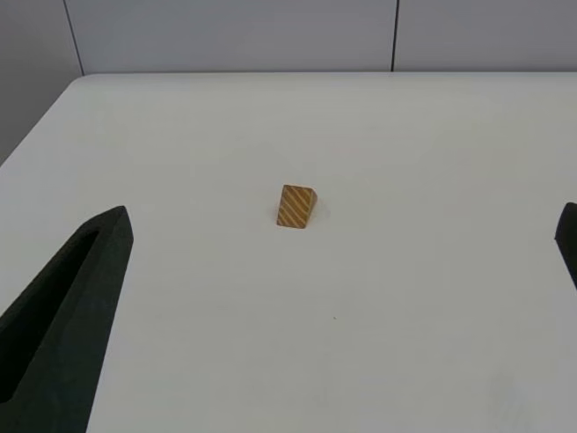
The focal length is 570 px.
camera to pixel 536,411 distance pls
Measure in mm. 319 mm.
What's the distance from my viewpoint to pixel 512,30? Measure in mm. 698 mm.
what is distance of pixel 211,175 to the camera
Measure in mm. 537 mm.
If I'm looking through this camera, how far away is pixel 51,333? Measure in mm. 85 mm.
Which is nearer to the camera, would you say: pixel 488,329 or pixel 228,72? Pixel 488,329.
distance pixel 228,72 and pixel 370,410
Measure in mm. 520 mm.
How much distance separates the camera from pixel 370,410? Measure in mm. 324 mm.
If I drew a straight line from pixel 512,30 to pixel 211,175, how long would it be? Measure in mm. 428 mm.
